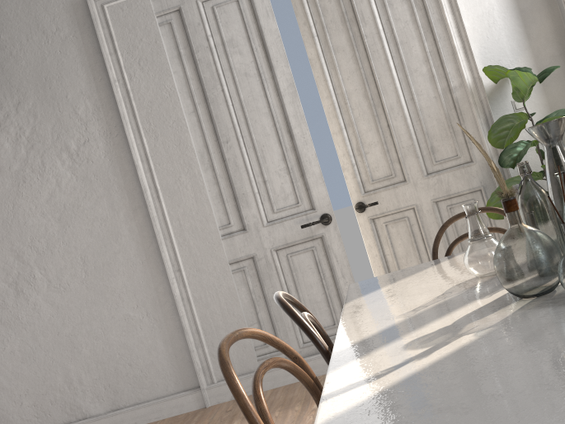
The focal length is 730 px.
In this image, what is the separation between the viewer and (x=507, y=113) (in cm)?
473

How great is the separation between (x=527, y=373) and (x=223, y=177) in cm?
396

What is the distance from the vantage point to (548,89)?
15.4ft

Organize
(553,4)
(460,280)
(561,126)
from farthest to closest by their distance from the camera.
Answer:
(553,4) → (460,280) → (561,126)

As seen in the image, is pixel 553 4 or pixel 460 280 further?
pixel 553 4

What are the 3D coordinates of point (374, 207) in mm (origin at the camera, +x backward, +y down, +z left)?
(-5212, -33, -661)

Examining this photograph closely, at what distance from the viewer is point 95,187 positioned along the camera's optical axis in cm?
510

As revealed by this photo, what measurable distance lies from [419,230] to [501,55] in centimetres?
131

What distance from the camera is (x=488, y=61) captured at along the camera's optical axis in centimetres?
472

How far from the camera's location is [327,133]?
46.1 meters

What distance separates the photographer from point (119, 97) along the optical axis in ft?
16.5

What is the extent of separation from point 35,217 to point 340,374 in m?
4.08

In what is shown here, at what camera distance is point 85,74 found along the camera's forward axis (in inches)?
200

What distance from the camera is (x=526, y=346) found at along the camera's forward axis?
1.32 metres

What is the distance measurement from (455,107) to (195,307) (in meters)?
2.22

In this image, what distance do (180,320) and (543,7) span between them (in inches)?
126

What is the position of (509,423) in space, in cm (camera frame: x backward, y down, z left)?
(-99, 29, -31)

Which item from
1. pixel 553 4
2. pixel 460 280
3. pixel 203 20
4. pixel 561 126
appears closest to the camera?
pixel 561 126

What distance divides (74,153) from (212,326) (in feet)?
5.02

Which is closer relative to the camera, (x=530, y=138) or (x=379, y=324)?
(x=379, y=324)

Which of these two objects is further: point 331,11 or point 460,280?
point 331,11

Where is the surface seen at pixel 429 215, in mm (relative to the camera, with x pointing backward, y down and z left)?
(-5024, 25, -1013)

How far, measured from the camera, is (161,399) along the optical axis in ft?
16.7
